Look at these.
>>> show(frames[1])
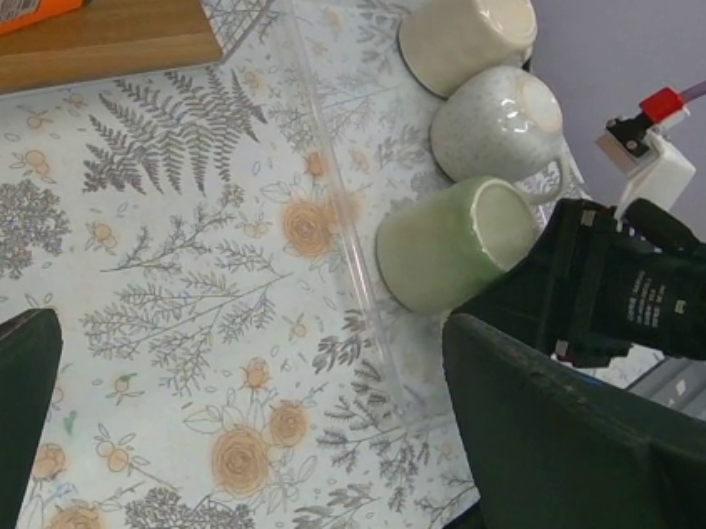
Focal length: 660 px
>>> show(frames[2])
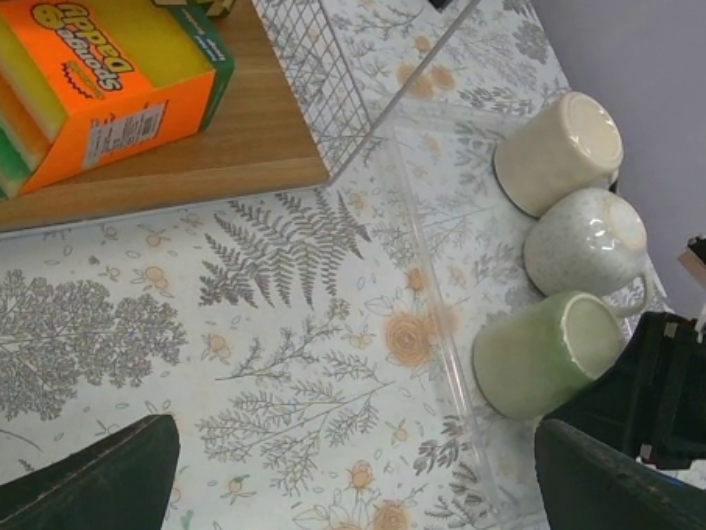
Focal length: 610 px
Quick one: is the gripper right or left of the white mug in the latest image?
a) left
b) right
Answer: a
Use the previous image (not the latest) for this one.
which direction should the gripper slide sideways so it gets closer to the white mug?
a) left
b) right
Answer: b
